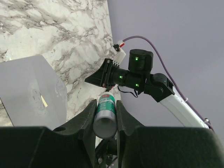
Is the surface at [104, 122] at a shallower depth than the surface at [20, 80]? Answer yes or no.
Yes

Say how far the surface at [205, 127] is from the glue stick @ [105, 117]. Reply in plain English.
In the real scene, the surface at [205, 127] and the glue stick @ [105, 117] are separated by 45 centimeters, point to point.

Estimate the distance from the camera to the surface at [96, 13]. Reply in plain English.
From the viewpoint of this photo, the surface at [96, 13] is 65 centimeters away.

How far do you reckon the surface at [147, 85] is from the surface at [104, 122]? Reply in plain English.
In the real scene, the surface at [147, 85] and the surface at [104, 122] are separated by 32 centimeters, point to point.

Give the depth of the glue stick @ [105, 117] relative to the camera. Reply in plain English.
The glue stick @ [105, 117] sits 11 centimeters from the camera.

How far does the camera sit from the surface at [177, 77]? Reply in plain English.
The surface at [177, 77] sits 75 centimeters from the camera.

